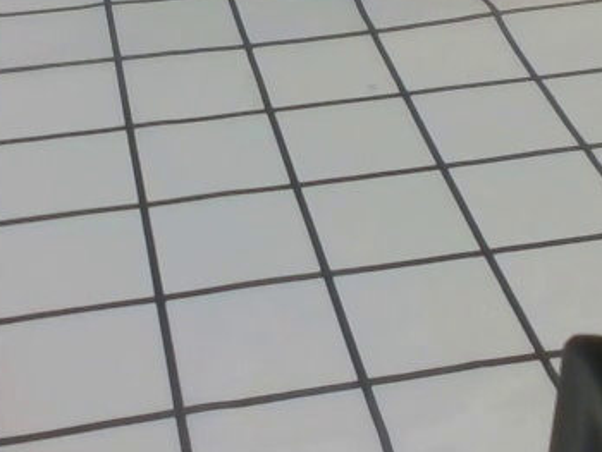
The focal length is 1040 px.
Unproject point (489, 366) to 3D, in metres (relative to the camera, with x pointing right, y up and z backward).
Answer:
(0.049, -0.037, -0.279)

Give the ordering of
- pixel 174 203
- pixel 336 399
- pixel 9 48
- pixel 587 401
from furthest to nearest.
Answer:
pixel 9 48 > pixel 174 203 > pixel 336 399 > pixel 587 401

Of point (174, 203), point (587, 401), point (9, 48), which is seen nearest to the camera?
point (587, 401)

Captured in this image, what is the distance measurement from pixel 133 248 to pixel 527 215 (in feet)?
0.394

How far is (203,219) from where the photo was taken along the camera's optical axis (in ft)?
1.037

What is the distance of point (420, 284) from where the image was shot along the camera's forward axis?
30.0 cm

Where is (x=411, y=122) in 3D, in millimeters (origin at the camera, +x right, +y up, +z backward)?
(37, 35, -354)

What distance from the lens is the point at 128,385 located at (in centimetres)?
27.0

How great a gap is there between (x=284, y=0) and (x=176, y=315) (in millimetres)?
168

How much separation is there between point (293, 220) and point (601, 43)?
15.0cm

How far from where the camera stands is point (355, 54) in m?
0.382

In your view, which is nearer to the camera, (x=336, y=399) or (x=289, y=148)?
(x=336, y=399)

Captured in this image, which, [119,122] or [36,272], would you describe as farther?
[119,122]

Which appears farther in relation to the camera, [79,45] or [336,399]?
[79,45]

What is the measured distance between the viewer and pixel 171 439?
0.848 ft

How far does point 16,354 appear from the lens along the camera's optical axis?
27.5 cm

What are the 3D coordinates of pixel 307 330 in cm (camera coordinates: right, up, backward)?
(0.2, -2.9, -28.6)

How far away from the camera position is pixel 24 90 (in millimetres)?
360

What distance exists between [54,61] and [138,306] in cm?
12.6

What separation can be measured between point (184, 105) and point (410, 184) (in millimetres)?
84

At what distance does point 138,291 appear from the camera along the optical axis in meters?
0.293

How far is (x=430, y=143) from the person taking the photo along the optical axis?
347 mm
